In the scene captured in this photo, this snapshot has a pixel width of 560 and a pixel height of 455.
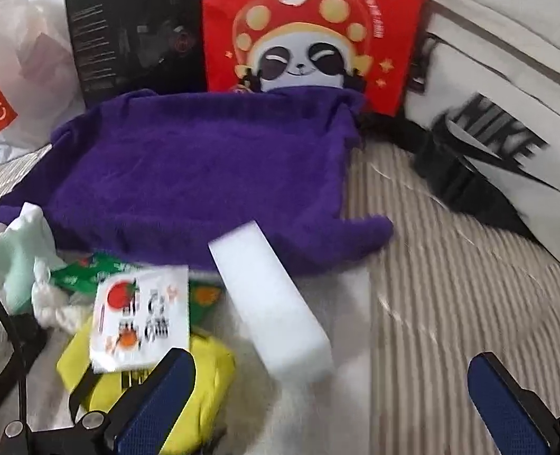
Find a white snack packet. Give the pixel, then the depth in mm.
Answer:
(139, 317), 166 mm

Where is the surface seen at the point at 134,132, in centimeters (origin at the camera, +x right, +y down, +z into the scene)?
(-18.5, -12.1, 36.7)

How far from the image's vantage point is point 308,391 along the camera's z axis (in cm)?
16.1

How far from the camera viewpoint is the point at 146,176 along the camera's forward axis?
30.2 centimetres

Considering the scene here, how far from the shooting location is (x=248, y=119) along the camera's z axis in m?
0.354

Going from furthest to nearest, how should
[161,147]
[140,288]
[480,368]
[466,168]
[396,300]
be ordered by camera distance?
[161,147] > [466,168] > [396,300] > [140,288] > [480,368]

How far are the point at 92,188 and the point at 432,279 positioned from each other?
12.87 inches

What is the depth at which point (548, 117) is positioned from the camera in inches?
7.24

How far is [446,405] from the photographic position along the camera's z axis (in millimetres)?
148

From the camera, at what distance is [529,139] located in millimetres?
202

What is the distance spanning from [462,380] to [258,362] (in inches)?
4.90

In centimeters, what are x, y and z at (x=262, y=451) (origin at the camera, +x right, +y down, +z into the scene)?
(-1.3, 11.4, 13.9)

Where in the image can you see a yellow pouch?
(198, 391)

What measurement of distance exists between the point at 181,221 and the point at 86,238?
3.73 inches

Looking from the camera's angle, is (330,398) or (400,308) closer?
(330,398)

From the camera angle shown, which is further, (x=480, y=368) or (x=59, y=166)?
(x=59, y=166)

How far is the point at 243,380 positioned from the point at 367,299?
9.4 centimetres

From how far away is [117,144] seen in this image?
35.3cm

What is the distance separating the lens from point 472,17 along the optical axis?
213 mm

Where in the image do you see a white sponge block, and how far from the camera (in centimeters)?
(271, 307), 14.2 centimeters
